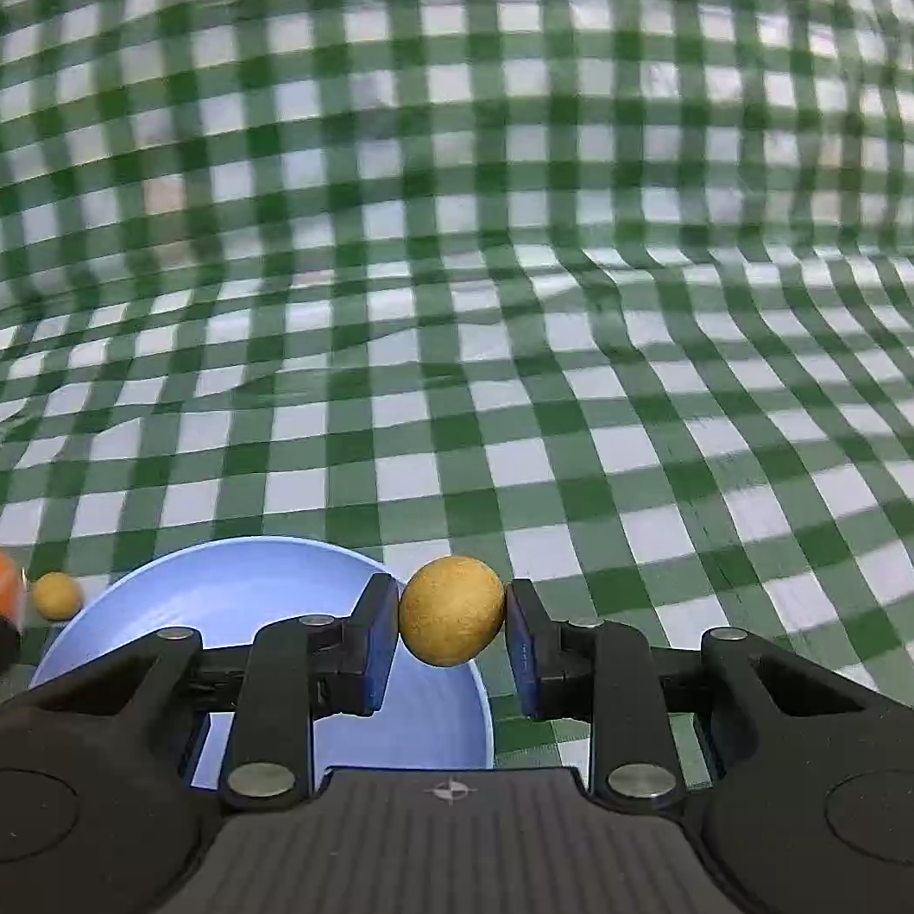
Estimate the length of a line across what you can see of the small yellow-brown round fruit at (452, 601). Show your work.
Real span ~ 2.5 cm
Edges: (452, 555), (452, 666)
Span in the image = 666 - 555 = 111 px
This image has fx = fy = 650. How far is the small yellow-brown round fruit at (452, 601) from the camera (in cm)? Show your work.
Depth = focal length * real span / span in the image = 650 * 2.5 / 111 = 14.6 cm
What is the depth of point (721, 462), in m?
0.354
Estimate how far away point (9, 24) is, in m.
0.380
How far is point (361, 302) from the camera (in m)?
0.482
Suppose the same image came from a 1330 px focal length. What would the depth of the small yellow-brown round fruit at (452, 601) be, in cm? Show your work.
Depth = focal length * real span / span in the image = 1330 * 2.5 / 111 = 30.0 cm
